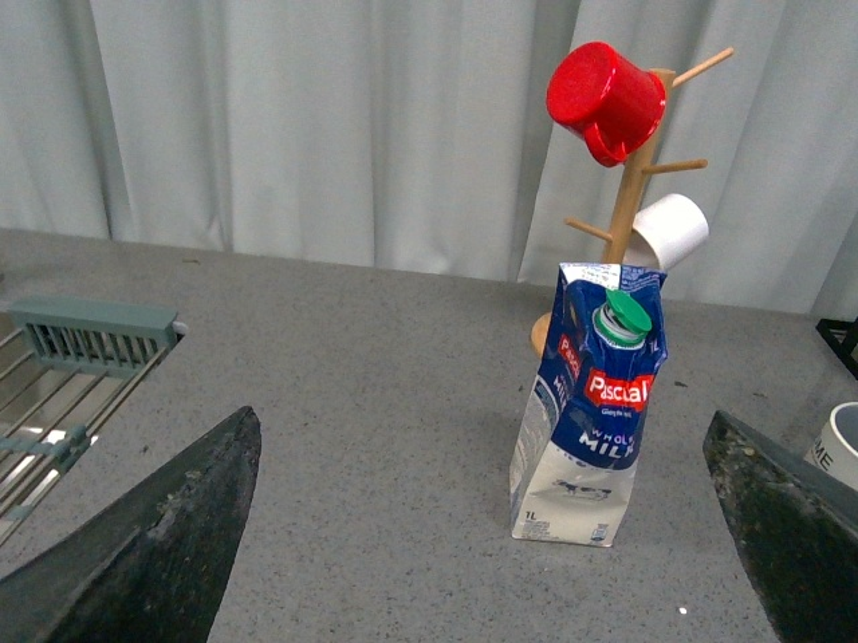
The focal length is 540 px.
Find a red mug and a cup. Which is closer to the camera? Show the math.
Red mug: pixel (609, 101), depth ≈ 40.1 cm
Cup: pixel (668, 228), depth ≈ 51.5 cm
Depths: 40.1 < 51.5
Answer: red mug
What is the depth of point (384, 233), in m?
0.722
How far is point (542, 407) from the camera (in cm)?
38.6
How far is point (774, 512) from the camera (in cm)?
8.2
